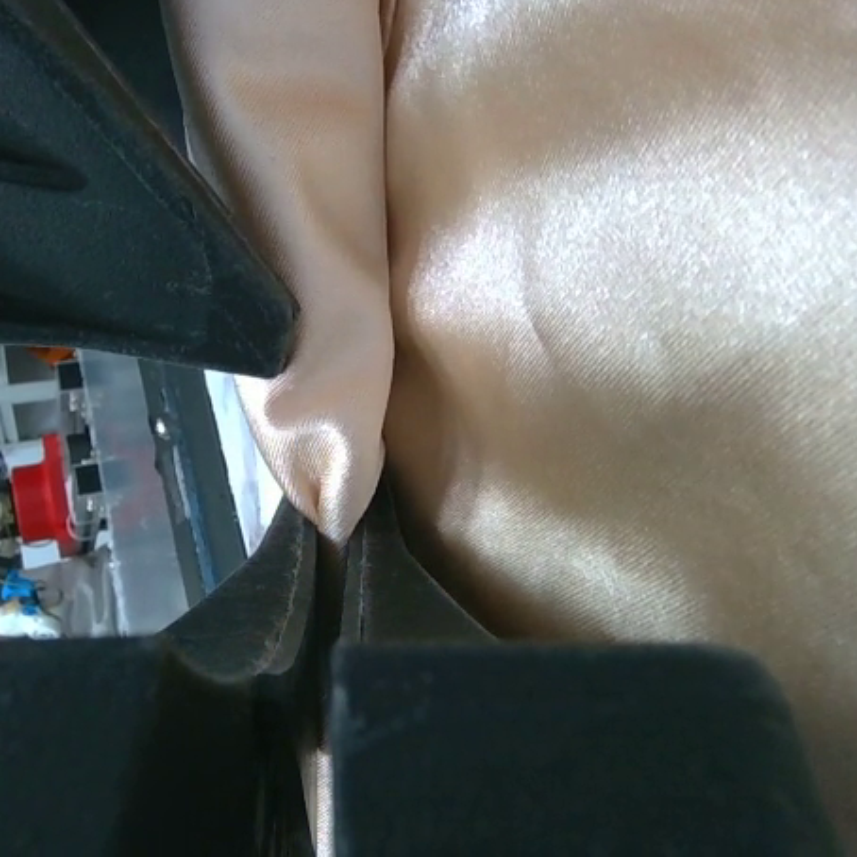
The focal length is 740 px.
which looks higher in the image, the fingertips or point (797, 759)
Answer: the fingertips
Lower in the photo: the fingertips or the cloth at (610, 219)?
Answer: the fingertips
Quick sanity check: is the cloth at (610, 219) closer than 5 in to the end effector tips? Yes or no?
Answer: yes
